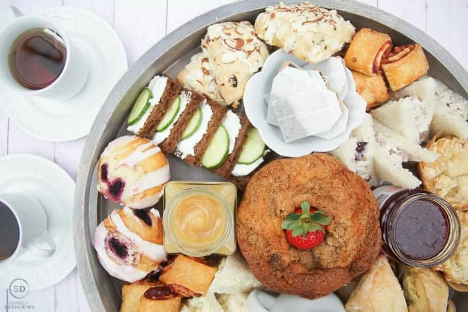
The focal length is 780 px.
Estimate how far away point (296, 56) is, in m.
0.841
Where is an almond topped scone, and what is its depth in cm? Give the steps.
Pixel: (233, 56)
Endpoints: (232, 22), (234, 101)
Apparent size = sqrt((234 - 232)**2 + (101 - 22)**2) = 79 px
Real size ~ 8.6 cm
Depth = focal length * real size / apparent size = 780 * 8.6 / 79 = 84.9 cm
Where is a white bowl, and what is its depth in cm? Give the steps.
Pixel: (275, 133)
Endpoints: (244, 93), (357, 126)
Apparent size = sqrt((357 - 244)**2 + (126 - 93)**2) = 118 px
Real size ~ 12.7 cm
Depth = focal length * real size / apparent size = 780 * 12.7 / 118 = 83.9 cm
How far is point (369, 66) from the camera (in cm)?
85.2
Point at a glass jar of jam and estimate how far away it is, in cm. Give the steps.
Pixel: (417, 226)
Endpoints: (374, 190), (451, 255)
Apparent size = sqrt((451 - 374)**2 + (255 - 190)**2) = 101 px
Real size ~ 10.6 cm
Depth = focal length * real size / apparent size = 780 * 10.6 / 101 = 81.9 cm
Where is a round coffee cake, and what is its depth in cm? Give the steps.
Pixel: (321, 195)
Endpoints: (239, 205), (380, 247)
Apparent size = sqrt((380 - 239)**2 + (247 - 205)**2) = 147 px
Real size ~ 15.1 cm
Depth = focal length * real size / apparent size = 780 * 15.1 / 147 = 80.1 cm
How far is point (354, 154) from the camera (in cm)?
85.1
